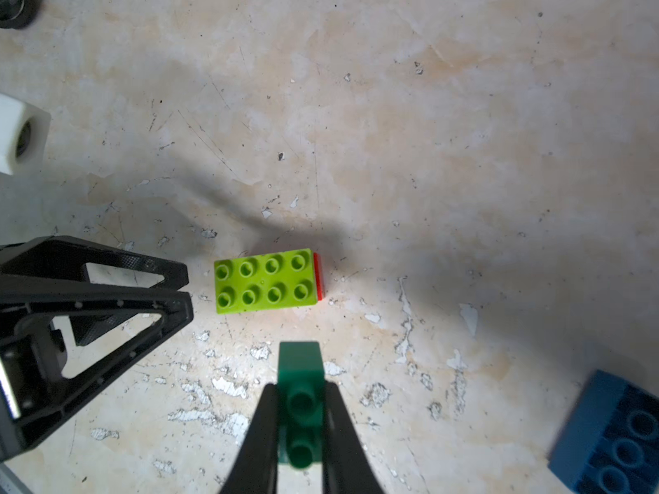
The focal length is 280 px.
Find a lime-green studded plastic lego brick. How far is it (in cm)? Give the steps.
Position in the image: (265, 282)
Edges: (215, 286), (315, 276)
Apparent span = √((315 − 215)² + (286 − 276)²) = 100 px
Real span ≈ 6.2 cm
Depth = focal length × real span / apparent span = 280 × 6.2 / 100 = 17.4 cm
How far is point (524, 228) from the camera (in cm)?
18.6
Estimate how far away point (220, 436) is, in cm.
21.1
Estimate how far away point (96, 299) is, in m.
0.11
